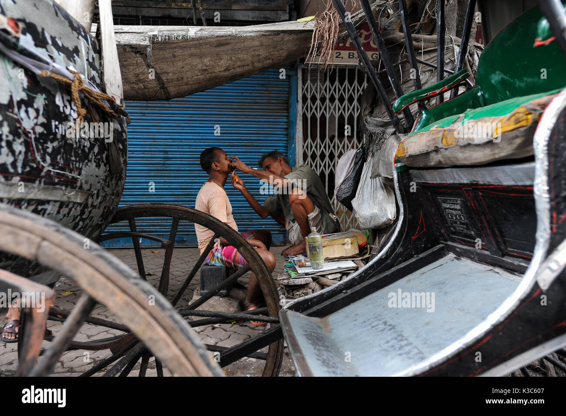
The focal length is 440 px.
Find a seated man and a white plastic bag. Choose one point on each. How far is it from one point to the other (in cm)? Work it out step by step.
Seated man: pixel (224, 213), depth: about 278.1 cm
White plastic bag: pixel (374, 200), depth: about 293.4 cm
Difference in the image plane: about 98.1 cm
Depth difference = 293.4 - 278.1 = 15.3 cm
Total distance = sqrt(difference in the image plane^2 + depth difference^2) = sqrt(98.1^2 + 15.3^2) = 99.3 cm
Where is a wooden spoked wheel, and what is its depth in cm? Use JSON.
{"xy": [203, 302], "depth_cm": 193.8}
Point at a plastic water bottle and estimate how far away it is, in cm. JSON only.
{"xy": [315, 249], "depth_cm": 279.8}
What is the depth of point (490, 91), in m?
1.918
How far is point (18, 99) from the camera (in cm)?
122.2
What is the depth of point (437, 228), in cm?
189.6
